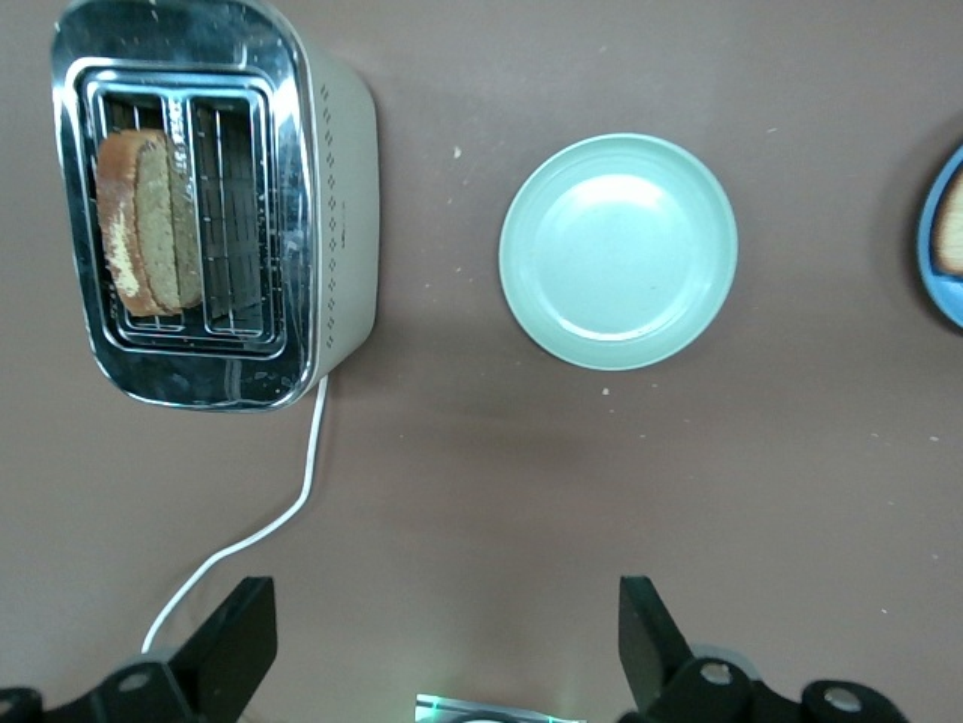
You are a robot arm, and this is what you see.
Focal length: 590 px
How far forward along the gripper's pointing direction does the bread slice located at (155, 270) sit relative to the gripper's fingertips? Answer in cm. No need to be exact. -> 17cm more.
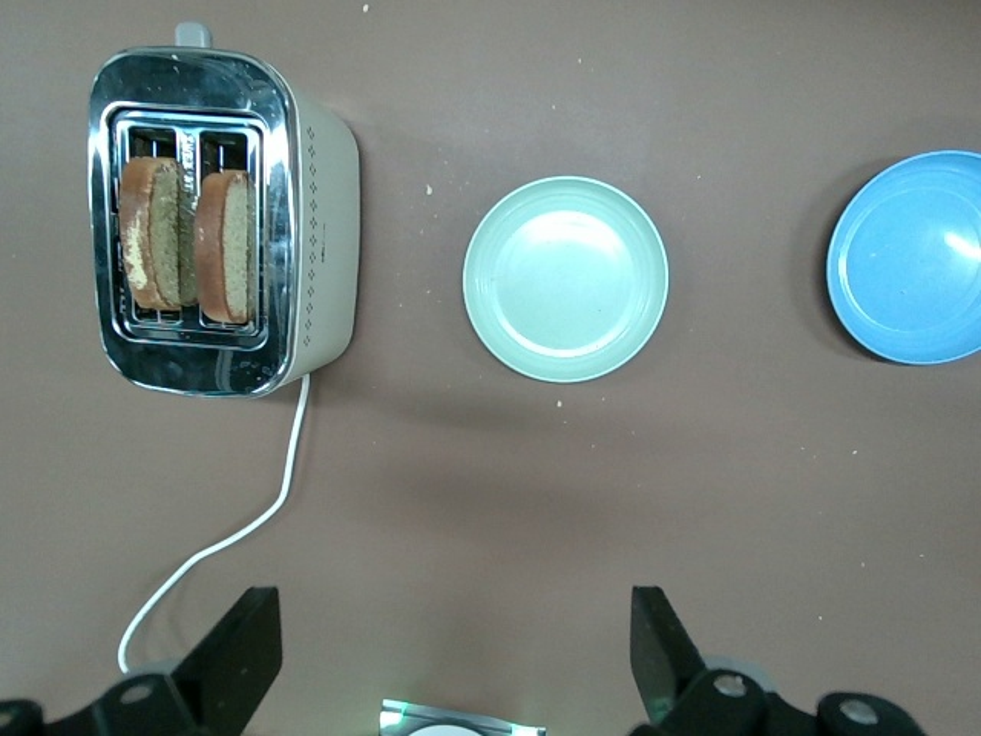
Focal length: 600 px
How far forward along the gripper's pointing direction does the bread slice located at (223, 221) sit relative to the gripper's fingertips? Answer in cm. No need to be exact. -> 24cm more.
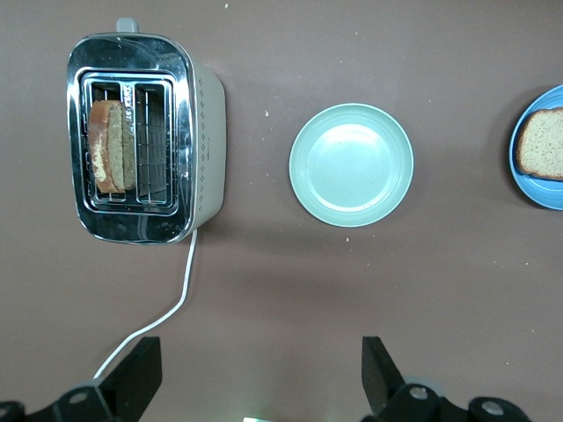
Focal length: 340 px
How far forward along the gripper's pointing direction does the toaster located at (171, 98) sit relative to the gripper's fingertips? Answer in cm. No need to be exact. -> 24cm more.
